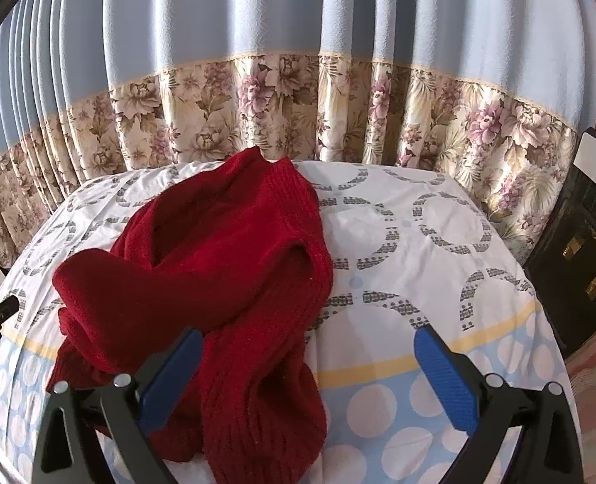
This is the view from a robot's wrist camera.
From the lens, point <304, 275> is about 27.6 centimeters away.
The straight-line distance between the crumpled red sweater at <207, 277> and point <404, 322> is 21.1 centimeters.
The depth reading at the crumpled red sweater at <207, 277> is 24.3 centimeters.
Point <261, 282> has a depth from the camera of 24.8 centimeters.
